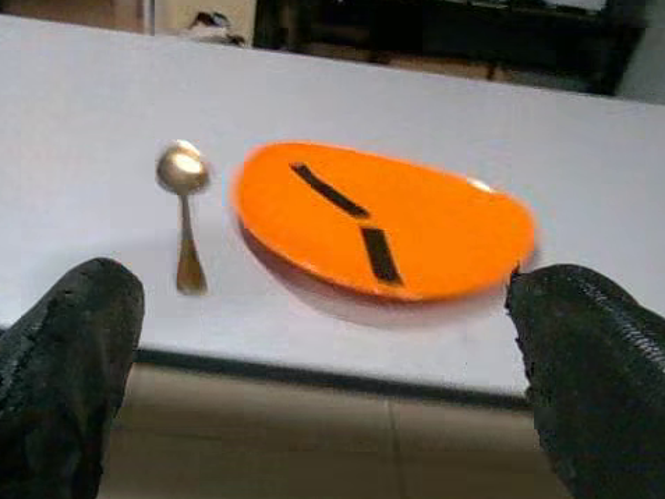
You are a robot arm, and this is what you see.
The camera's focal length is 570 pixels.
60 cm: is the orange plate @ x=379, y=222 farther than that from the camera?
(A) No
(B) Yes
A
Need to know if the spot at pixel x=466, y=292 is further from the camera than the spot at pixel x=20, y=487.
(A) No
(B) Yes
B
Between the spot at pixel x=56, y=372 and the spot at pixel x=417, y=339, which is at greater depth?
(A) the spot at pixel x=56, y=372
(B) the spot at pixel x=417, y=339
B
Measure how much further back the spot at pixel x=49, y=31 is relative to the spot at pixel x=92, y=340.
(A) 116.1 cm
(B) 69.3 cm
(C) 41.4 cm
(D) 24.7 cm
B
